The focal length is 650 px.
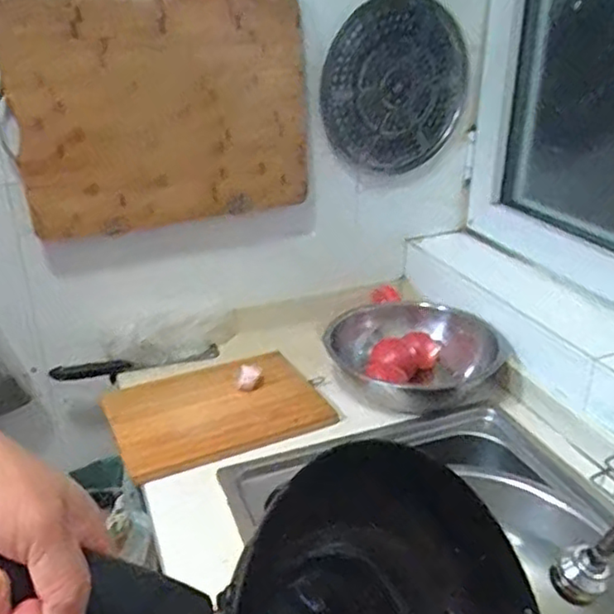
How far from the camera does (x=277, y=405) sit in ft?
3.269

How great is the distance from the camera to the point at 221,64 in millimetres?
1036

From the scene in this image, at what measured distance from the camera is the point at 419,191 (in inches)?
51.49

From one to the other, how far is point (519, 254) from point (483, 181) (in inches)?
8.06

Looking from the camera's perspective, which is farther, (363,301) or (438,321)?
(363,301)

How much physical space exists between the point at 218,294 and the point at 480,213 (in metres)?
0.560

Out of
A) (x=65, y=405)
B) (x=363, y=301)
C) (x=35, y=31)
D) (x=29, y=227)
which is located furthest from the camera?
(x=363, y=301)

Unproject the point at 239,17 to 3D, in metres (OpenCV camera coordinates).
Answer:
(-0.107, -0.457, 1.026)

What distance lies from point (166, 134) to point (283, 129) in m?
0.199

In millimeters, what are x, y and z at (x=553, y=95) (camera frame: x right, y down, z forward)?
(462, -396, 1218)

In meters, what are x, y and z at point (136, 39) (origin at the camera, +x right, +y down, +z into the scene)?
(-0.255, -0.401, 0.973)

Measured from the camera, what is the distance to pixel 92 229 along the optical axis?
1.054 m

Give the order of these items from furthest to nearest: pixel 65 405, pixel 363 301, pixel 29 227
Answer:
1. pixel 363 301
2. pixel 65 405
3. pixel 29 227

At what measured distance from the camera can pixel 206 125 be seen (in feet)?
3.440

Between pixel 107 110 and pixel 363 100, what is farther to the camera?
pixel 363 100

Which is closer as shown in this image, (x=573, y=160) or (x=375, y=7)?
(x=375, y=7)

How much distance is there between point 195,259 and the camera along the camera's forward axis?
46.10 inches

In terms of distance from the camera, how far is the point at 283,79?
3.550ft

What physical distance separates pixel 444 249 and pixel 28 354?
0.836 metres

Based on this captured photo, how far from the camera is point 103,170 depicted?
1.020 meters

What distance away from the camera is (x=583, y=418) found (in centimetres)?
92.4

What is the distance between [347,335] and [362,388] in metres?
0.133

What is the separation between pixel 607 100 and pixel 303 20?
587 mm
